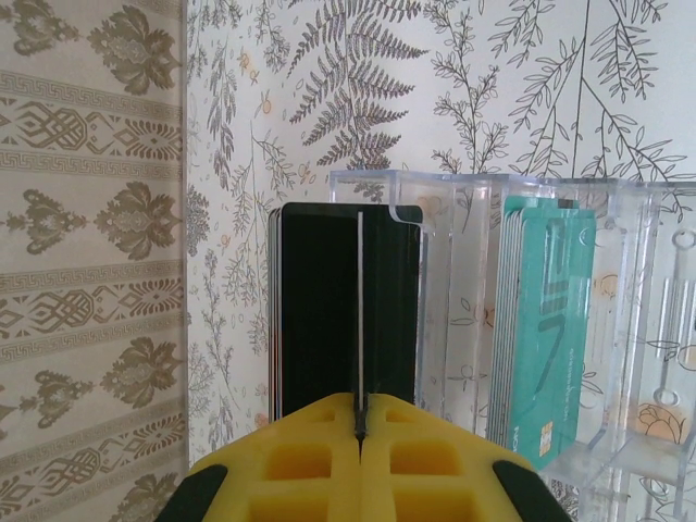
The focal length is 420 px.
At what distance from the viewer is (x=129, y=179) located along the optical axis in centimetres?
36.1

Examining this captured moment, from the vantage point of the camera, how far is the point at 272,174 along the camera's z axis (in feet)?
0.96

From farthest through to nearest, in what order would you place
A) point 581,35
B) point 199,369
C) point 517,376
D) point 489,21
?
point 199,369
point 489,21
point 581,35
point 517,376

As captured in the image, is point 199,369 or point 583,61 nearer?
point 583,61

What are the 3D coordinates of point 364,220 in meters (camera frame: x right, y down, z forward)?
(0.004, -0.013, 0.128)

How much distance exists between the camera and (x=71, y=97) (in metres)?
0.32

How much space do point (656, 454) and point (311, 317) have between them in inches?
5.99

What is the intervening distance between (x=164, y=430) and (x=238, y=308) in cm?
18.9

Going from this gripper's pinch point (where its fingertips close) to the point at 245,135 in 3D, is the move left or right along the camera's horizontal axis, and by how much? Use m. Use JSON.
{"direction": "left", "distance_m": 0.079}

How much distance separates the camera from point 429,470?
0.07 meters

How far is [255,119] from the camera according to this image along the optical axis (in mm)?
300

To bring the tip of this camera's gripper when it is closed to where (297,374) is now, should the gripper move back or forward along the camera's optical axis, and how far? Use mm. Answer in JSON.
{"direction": "forward", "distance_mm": 29}

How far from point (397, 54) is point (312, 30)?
0.224ft

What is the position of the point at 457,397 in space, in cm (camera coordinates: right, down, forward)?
(5.4, 7.0, 21.8)

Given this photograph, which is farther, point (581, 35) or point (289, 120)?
point (289, 120)

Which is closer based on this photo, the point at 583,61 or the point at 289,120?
the point at 583,61

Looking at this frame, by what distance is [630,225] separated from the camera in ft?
0.54

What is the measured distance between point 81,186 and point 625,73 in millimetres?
364

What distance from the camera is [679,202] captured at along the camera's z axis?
0.15 m

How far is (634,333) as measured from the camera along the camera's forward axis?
6.58 inches

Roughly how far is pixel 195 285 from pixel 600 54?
325 mm

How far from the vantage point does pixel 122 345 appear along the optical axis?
1.235 ft

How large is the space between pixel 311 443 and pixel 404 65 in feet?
0.67

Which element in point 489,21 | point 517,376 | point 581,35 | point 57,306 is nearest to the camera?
point 517,376

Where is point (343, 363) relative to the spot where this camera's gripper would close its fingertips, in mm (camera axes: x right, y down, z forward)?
(-4, -3, 37)

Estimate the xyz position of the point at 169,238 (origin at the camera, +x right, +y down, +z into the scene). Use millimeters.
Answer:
(-172, -22, 397)

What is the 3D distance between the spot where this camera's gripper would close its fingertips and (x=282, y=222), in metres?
0.05
